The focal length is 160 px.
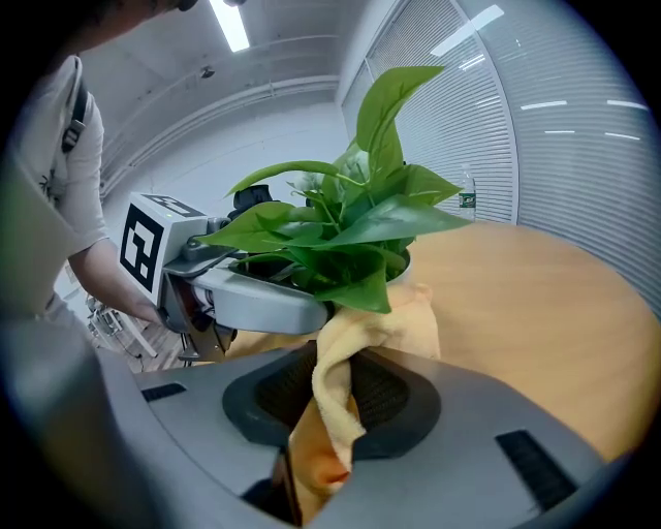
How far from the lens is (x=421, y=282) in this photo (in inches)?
9.51

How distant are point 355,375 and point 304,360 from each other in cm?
3.8

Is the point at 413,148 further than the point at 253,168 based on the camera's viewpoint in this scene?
No

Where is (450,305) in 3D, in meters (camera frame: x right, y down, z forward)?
(0.160, 0.056, 0.180)

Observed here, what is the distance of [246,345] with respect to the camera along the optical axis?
19.1 centimetres

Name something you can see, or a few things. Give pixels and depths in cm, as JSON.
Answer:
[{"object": "yellow cloth", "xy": [336, 373], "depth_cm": 9.3}]

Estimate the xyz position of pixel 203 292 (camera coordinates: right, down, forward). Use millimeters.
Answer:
(-97, 22, 97)

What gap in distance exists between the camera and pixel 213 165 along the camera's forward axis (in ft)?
6.745

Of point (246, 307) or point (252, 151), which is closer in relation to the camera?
point (246, 307)

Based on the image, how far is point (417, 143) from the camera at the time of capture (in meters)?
0.942

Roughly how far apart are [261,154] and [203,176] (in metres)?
1.142

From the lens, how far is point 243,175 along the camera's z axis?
2.203m

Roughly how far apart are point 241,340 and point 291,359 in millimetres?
180

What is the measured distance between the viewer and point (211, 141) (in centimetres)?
189.3

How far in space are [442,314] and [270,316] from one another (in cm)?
19.9

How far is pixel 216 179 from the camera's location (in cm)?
214.5

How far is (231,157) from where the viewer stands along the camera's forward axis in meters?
2.068
